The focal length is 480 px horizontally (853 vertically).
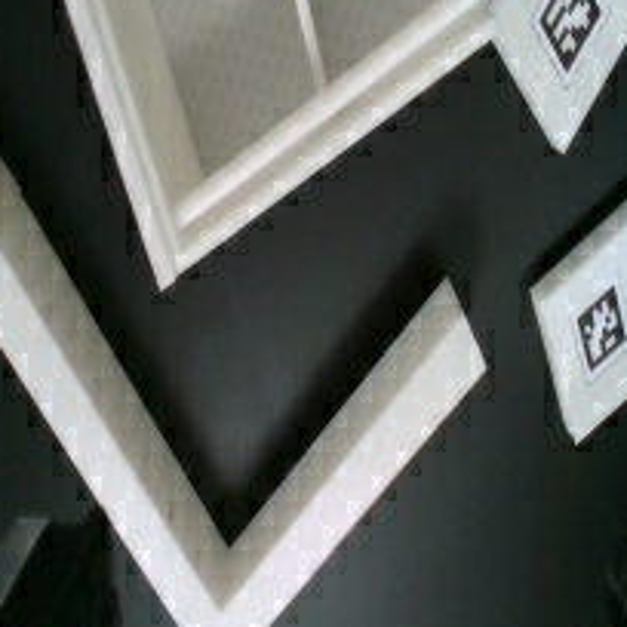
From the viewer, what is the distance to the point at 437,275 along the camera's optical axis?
0.25 meters

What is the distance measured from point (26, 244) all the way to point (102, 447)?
2.50 inches

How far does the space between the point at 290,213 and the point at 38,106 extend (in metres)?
0.12

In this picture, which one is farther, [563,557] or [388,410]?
[563,557]

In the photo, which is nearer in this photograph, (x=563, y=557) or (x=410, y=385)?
(x=410, y=385)

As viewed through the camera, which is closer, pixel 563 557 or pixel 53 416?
pixel 53 416

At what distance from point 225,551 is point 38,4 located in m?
0.18

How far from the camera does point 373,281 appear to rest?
25.0 centimetres

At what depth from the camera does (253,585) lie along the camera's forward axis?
251mm

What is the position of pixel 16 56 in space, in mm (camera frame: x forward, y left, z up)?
(226, 136, 66)

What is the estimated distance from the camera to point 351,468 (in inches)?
9.31

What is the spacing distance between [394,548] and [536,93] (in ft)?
0.52

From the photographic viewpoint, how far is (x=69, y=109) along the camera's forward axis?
0.23m

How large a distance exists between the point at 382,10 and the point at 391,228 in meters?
0.06

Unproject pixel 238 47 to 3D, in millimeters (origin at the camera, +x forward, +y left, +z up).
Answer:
(225, 35, 69)

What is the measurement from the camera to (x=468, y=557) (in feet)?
0.94

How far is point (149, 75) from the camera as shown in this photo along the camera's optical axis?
0.20 m

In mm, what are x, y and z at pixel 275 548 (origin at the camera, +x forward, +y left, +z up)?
(247, 19, -67)

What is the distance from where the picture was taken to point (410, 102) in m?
0.23

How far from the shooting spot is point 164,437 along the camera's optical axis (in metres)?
0.27

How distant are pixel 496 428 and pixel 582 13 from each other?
0.13 m
